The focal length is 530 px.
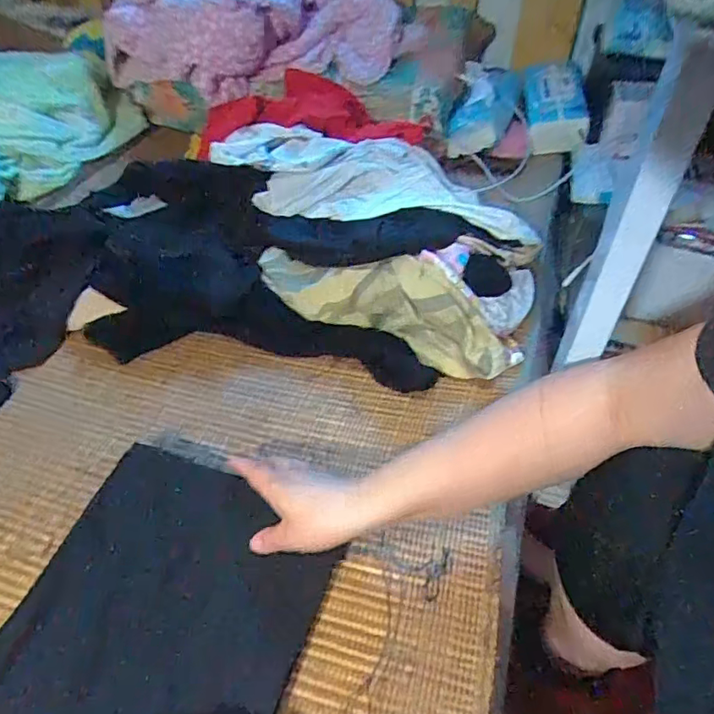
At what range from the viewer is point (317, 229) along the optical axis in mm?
659

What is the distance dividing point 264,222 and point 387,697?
1.730 ft

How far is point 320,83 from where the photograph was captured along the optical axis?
0.86 m

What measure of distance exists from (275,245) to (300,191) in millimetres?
87

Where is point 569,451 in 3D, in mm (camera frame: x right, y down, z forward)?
(149, 66, 368)

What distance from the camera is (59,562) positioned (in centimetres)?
45.2

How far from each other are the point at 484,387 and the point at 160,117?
0.90m

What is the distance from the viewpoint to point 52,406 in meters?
0.57

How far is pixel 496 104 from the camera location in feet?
2.94

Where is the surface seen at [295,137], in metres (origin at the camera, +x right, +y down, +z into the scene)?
(-0.084, -0.302, 0.722)

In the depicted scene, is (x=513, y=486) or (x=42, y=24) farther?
(x=42, y=24)

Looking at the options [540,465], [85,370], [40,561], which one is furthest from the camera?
[85,370]

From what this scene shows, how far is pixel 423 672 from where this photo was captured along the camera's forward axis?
0.38 metres

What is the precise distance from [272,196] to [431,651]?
0.54 metres

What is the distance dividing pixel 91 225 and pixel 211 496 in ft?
1.57

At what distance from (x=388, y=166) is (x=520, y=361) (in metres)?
0.32

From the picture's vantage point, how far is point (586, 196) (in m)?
0.76

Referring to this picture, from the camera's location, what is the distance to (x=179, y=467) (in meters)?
0.49

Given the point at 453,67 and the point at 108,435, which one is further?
the point at 453,67

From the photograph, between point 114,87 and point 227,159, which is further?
point 114,87

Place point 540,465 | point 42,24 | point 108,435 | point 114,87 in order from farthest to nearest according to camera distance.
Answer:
1. point 42,24
2. point 114,87
3. point 108,435
4. point 540,465

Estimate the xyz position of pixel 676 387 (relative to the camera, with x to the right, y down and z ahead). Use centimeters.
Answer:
(19.8, 1.9, 32.7)

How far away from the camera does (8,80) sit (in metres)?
0.84
